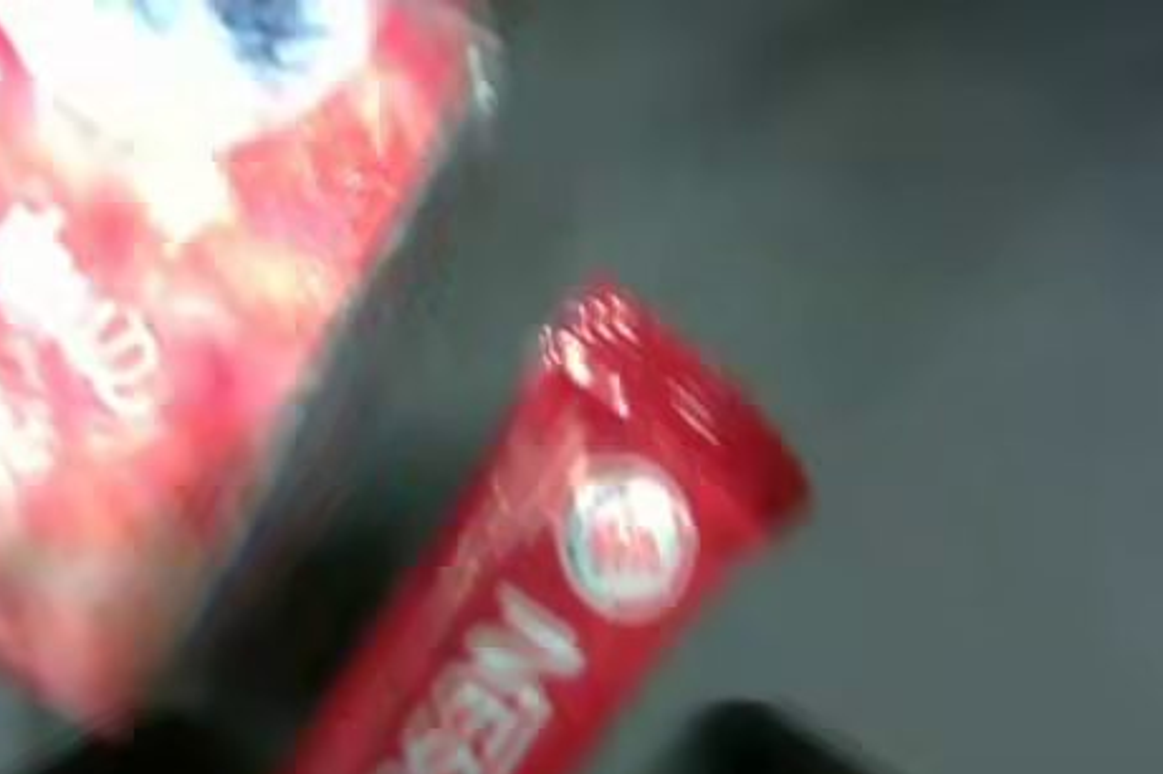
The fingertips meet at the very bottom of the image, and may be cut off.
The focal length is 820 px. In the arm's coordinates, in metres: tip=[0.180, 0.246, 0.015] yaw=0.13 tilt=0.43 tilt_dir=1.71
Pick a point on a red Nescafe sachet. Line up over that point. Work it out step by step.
Red Nescafe sachet: pixel (519, 661)
Where the gripper would land: (452, 747)
Gap right in the picture ≈ 0.007 m
Gap up in the picture ≈ 0.015 m
Picture right, in the arm's axes = (cos(yaw), sin(yaw)) = (cos(0.13), sin(0.13)) = (0.992, 0.130)
Picture up, in the arm's axes = (-sin(yaw), cos(yaw)) = (-0.130, 0.992)
Move = gap right × picture right + gap up × picture up = 0.007 × (0.992, 0.130) + 0.015 × (-0.130, 0.992) = (0.005, 0.016) m
Goal = tip + move = (0.180, 0.246) + (0.005, 0.016) = (0.185, 0.262) m
Length of the move = √(0.005² + 0.016²) = 0.017 m
Lined up to begin with (within 0.02 m)? 0.017 < 0.02, so yes
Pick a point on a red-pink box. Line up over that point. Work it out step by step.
Red-pink box: pixel (54, 302)
Where the gripper would land: (452, 747)
Gap right in the picture ≈ -0.035 m
Gap up in the picture ≈ 0.047 m
Picture right, in the arm's axes = (cos(yaw), sin(yaw)) = (cos(0.13), sin(0.13)) = (0.992, 0.130)
Picture up, in the arm's axes = (-sin(yaw), cos(yaw)) = (-0.130, 0.992)
Move = gap right × picture right + gap up × picture up = -0.035 × (0.992, 0.130) + 0.047 × (-0.130, 0.992) = (-0.041, 0.042) m
Goal = tip + move = (0.180, 0.246) + (-0.041, 0.042) = (0.139, 0.288) m
Length of the move = √((-0.041)² + 0.042²) = 0.059 m
Lined up to begin with (within 0.02 m)? 0.059 ≥ 0.02, so no
